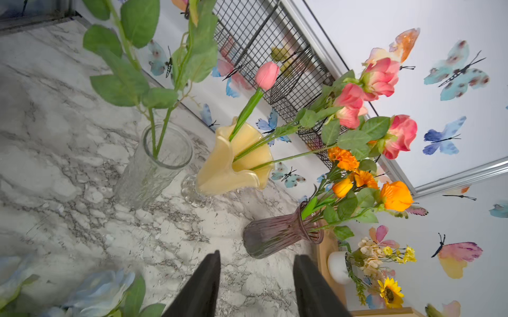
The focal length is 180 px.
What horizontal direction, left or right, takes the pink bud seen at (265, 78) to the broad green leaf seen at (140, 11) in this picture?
left
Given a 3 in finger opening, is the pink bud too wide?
No.
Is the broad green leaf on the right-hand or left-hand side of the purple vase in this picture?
left
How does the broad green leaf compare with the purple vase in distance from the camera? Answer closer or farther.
closer
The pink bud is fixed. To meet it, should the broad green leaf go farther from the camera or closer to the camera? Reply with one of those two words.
farther
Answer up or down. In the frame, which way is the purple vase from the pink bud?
down
